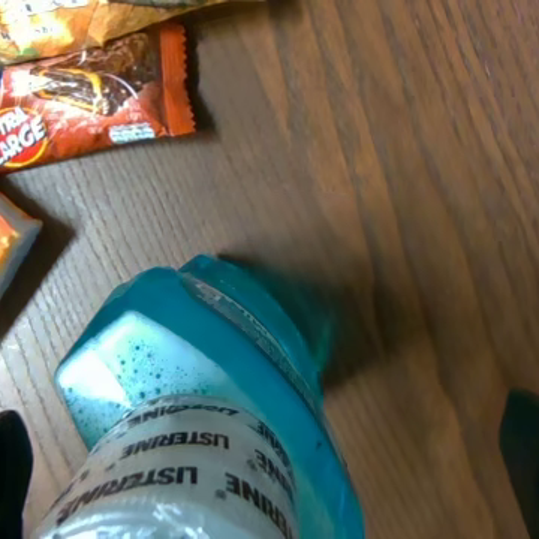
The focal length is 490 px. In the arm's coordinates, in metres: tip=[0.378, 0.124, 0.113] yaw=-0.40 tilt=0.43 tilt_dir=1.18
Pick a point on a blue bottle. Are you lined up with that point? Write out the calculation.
Blue bottle: at (192, 334)
Where the gripper would land: (253, 343)
Offset right in the picture ≈ -0.011 m
Offset up in the picture ≈ 0.023 m
Picture right, in the arm's axes = (cos(yaw), sin(yaw)) = (cos(-0.40), sin(-0.40)) = (0.921, -0.389)
Picture up, in the arm's axes = (-sin(yaw), cos(yaw)) = (0.389, 0.921)
Move = offset right × picture right + offset up × picture up = -0.011 × (0.921, -0.389) + 0.023 × (0.389, 0.921) = (-0.001, 0.025) m
Target = tip + move = (0.378, 0.124) + (-0.001, 0.025) = (0.377, 0.149) m
Length of the move = √((-0.001)² + 0.025²) = 0.025 m
Lined up (within 0.02 m)? 0.025 ≥ 0.02, so no
